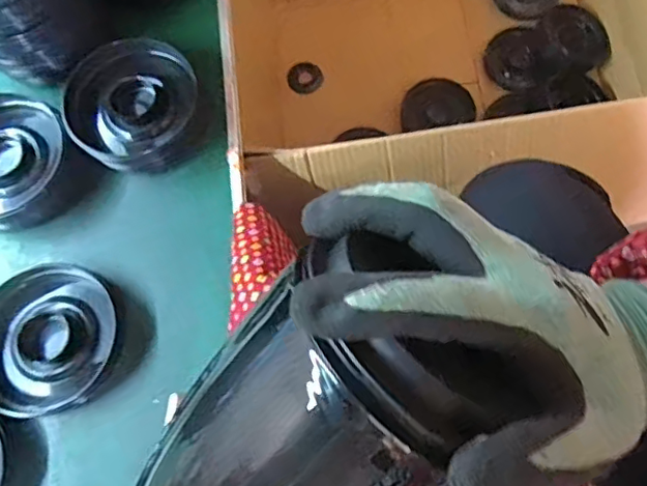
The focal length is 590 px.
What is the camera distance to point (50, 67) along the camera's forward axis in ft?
2.070

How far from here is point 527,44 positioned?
96.3 centimetres

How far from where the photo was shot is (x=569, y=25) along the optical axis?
95.5cm

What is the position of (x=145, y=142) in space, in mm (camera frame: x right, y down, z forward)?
(-166, -99, 591)

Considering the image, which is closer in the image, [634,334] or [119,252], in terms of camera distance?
[634,334]

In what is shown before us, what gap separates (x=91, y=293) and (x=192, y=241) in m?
0.095

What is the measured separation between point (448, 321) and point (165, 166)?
0.480 meters

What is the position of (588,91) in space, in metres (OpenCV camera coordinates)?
(0.448, -0.256, 0.925)

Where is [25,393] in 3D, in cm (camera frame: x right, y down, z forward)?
(-24.6, 12.3, 56.2)

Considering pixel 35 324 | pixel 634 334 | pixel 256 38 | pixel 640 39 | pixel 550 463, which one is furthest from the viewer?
pixel 256 38

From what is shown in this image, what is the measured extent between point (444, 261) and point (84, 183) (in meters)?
0.474

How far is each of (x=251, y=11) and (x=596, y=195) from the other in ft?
2.413

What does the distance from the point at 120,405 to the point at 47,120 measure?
0.895 feet

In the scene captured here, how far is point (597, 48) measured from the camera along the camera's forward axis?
37.66 inches

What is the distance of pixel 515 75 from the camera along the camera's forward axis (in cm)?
97.4

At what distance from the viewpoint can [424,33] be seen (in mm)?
1056

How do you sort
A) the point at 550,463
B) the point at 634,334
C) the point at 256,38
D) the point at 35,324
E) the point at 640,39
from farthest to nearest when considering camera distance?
the point at 256,38
the point at 640,39
the point at 35,324
the point at 634,334
the point at 550,463

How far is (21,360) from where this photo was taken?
0.564 meters

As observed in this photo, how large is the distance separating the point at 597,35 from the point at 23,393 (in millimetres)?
978

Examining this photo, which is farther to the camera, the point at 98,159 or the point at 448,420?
the point at 98,159

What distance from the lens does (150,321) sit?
0.576 metres

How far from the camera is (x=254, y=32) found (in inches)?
39.90

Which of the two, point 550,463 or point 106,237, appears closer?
point 550,463
